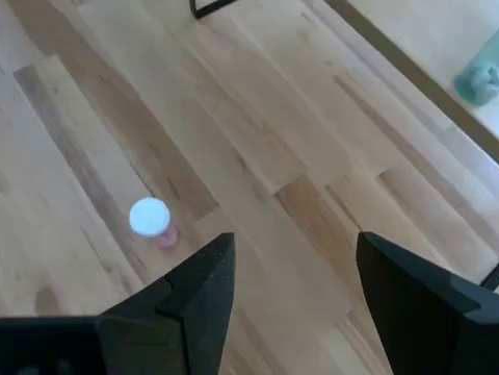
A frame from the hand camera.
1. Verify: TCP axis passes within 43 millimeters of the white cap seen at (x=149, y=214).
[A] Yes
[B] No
B
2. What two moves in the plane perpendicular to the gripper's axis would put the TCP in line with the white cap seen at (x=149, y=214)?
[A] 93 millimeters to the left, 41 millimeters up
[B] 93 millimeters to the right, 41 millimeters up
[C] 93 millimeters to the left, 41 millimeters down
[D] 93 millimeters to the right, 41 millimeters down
C
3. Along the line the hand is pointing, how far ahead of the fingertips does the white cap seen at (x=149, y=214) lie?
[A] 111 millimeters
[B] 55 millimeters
A
